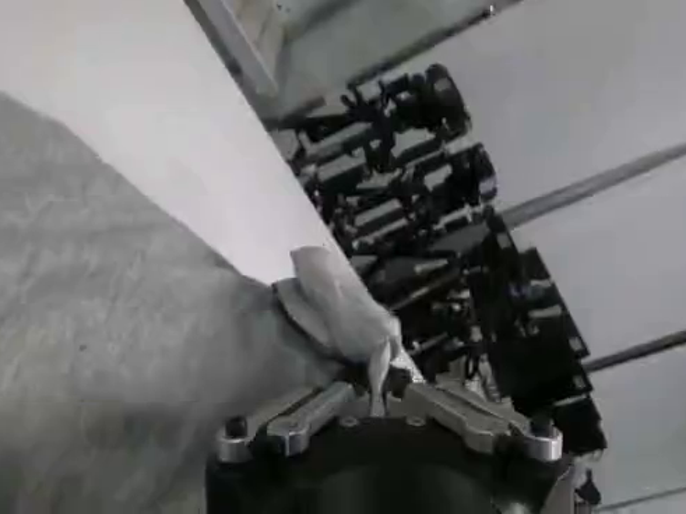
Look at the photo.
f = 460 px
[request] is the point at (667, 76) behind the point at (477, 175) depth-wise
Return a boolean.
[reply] True
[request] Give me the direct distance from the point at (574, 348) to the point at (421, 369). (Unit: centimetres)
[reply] 57
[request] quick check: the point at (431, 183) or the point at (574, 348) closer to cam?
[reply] point at (431, 183)
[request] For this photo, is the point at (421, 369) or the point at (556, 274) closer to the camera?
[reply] point at (421, 369)
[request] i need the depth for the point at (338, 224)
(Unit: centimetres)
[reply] 121
